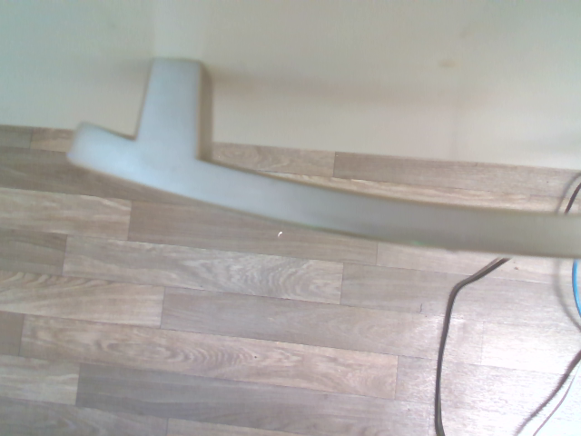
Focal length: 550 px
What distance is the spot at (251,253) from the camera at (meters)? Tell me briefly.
The camera is 0.858 m from the spot at (251,253).
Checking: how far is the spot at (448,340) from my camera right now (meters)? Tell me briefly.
The depth is 0.833 m.
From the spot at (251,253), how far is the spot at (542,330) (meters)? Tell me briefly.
roughly 0.450 m
